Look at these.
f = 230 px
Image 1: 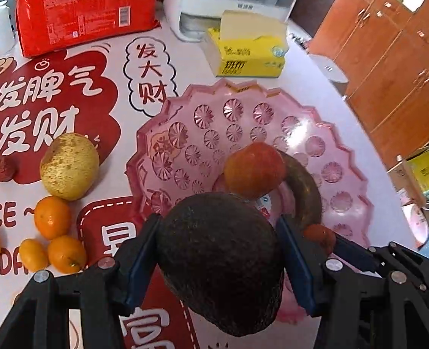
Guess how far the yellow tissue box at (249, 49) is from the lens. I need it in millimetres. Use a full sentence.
Looking through the camera, the yellow tissue box at (249, 49) is about 356 millimetres away.

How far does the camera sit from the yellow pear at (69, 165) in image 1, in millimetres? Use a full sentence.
The camera's distance to the yellow pear at (69, 165) in image 1 comes out to 194 millimetres.

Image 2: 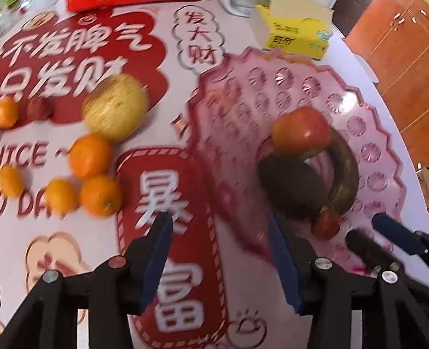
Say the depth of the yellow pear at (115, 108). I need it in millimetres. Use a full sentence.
The camera is separated from the yellow pear at (115, 108) by 196 millimetres.

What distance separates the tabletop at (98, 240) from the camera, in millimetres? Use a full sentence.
The range from the camera to the tabletop at (98, 240) is 197 millimetres.

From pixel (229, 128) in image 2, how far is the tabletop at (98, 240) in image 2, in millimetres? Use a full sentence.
The actual distance between pixel (229, 128) in image 2 and the tabletop at (98, 240) in image 2 is close to 174 millimetres.

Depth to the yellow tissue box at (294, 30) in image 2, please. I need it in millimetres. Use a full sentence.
In camera coordinates, the yellow tissue box at (294, 30) in image 2 has a depth of 331 millimetres.

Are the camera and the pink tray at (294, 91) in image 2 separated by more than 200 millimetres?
Yep

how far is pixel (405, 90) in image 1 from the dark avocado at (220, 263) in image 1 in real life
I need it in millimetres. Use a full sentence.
A straight line from the dark avocado at (220, 263) in image 1 to pixel (405, 90) in image 1 would be 1781 millimetres long.

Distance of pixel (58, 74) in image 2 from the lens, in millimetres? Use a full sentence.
The distance from the camera to pixel (58, 74) in image 2 is 255 millimetres.

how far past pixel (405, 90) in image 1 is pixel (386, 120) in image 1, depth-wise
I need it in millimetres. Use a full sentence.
Taking pixel (405, 90) in image 1 as the reference, pixel (386, 120) in image 1 is farther away by 220 millimetres.

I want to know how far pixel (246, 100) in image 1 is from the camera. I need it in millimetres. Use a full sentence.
The camera's distance to pixel (246, 100) in image 1 comes out to 291 millimetres.

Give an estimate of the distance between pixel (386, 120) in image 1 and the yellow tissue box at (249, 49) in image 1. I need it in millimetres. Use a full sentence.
Between pixel (386, 120) in image 1 and the yellow tissue box at (249, 49) in image 1, the distance is 1568 millimetres.

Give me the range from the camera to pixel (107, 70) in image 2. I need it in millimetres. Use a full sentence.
Looking through the camera, pixel (107, 70) in image 2 is about 275 millimetres away.

